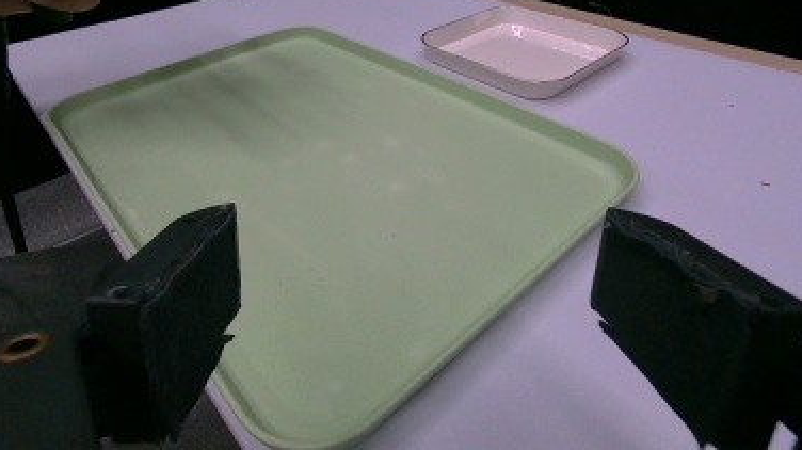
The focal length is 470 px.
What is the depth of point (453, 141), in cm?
32.6
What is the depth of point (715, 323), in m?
0.066
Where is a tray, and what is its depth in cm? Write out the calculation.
Pixel: (525, 50)
Edges: (433, 29), (594, 70)
Size in the image = sqrt((594 - 433)**2 + (70 - 29)**2) = 166 px
Physical size ~ 15.6 cm
Depth = focal length * physical size / size in the image = 470 * 15.6 / 166 = 44.2 cm
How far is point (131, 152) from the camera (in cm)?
33.6
